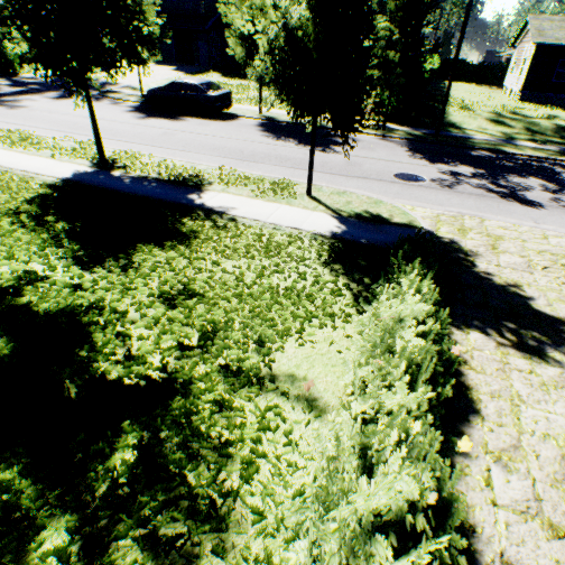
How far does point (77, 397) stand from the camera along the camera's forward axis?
11.2 ft

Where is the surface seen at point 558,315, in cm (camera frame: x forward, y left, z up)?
(561, -452, -53)

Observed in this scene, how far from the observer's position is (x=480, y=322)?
17.3ft

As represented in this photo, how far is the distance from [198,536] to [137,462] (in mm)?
727

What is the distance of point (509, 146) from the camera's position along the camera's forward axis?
1657 cm

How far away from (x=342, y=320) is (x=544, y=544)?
304 cm

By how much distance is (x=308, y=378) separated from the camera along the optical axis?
12.9 feet

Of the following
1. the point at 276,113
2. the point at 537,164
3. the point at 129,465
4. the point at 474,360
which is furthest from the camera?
the point at 276,113

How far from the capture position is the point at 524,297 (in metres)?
6.06

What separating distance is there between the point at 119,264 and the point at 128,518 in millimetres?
4186

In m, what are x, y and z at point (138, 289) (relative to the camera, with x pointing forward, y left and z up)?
(5.25, 2.03, -0.09)

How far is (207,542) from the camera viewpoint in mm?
2500

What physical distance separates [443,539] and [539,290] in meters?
5.73

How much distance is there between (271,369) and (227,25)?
123 feet

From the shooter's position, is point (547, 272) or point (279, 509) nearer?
point (279, 509)

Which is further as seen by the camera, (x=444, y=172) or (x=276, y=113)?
(x=276, y=113)

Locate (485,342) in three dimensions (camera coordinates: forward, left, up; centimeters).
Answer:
(485, -283, -83)

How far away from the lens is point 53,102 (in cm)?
1996

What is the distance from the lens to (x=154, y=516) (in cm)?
252

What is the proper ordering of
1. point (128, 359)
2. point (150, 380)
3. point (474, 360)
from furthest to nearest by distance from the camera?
point (474, 360), point (128, 359), point (150, 380)

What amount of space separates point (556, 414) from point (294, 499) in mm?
3089

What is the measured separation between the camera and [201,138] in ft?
49.1

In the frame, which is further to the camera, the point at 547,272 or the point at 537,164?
the point at 537,164
